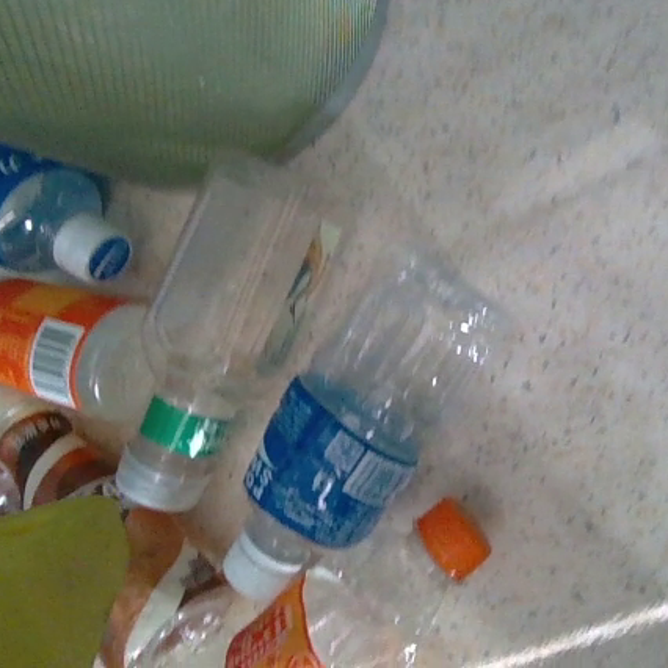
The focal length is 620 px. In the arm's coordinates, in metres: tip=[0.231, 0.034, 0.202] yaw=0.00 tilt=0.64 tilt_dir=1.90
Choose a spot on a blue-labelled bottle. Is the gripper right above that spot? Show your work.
Blue-labelled bottle: pixel (7, 206)
Where the gripper would land: (523, 430)
Error right in the image ≈ -0.231 m
Error up in the image ≈ 0.105 m
Image right, in the arm's axes = (cos(yaw), sin(yaw)) = (cos(0.00), sin(0.00)) = (1.000, 0.000)
Image up, in the arm's axes = (-sin(yaw), cos(yaw)) = (0.000, 1.000)
Move = error right × image right + error up × image up = -0.231 × (1.000, 0.000) + 0.105 × (0.000, 1.000) = (-0.231, 0.105) m
New position = tip + move = (0.231, 0.034) + (-0.231, 0.105) = (0.000, 0.139) m
Distance to move = √((-0.231)² + 0.105²) = 0.254 m
Lined up (within 0.02 m)? 0.254 ≥ 0.02, so no
